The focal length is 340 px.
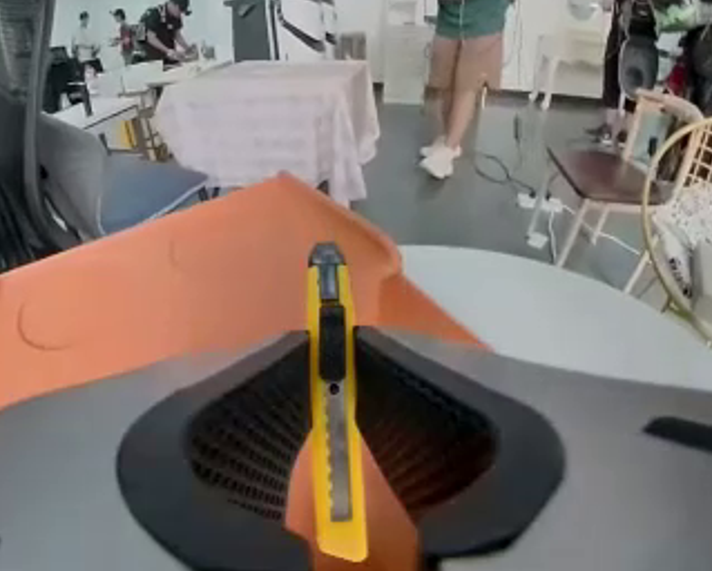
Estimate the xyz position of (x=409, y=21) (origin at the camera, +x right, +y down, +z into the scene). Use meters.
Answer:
(0.563, -2.430, 2.479)

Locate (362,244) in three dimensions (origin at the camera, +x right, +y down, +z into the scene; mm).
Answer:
(5, -27, 226)

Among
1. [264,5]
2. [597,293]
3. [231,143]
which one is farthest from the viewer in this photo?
[264,5]

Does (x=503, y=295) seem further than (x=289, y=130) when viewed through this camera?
No

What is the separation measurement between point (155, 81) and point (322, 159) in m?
1.85

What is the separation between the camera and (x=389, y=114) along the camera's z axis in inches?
102.58

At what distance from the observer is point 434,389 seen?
0.08 metres

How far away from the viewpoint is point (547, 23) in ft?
7.93

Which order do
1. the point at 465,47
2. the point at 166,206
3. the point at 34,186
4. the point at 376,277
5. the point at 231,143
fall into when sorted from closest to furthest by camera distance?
the point at 376,277 → the point at 34,186 → the point at 166,206 → the point at 231,143 → the point at 465,47

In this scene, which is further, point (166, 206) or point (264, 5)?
point (264, 5)

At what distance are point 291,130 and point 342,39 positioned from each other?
230.7cm

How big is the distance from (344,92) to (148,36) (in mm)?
2937

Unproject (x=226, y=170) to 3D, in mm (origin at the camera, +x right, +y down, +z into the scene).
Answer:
(-427, -360, 1003)

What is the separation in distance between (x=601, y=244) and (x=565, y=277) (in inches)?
60.24

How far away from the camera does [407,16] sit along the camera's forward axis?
2451 mm

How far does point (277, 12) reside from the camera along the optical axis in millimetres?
1685

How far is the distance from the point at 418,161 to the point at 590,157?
1134 mm

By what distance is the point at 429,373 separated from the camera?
86mm

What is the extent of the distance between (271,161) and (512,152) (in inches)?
71.38

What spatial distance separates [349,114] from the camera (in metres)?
0.91

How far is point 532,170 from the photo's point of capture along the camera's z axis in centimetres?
190.5

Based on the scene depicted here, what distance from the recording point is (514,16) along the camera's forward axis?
2414mm

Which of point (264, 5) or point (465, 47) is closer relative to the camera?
point (465, 47)
